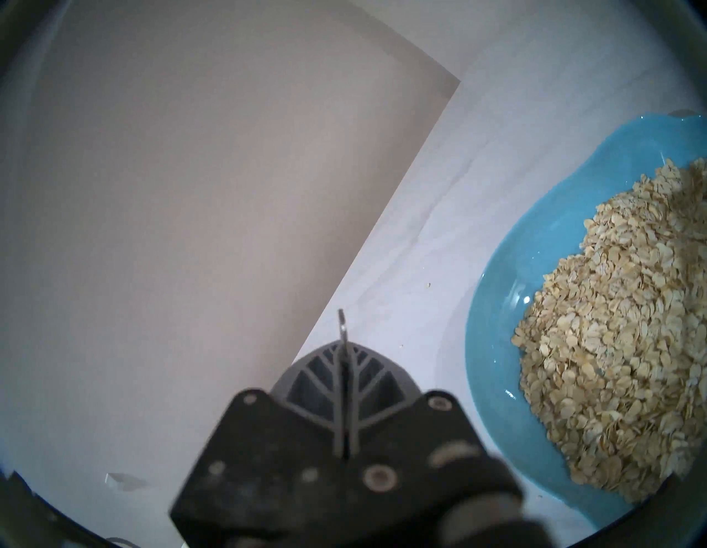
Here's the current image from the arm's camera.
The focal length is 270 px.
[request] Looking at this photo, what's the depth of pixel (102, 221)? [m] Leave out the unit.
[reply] 0.742
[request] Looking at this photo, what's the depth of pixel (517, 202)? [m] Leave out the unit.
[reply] 0.291
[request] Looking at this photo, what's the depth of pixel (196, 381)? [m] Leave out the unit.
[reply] 0.874
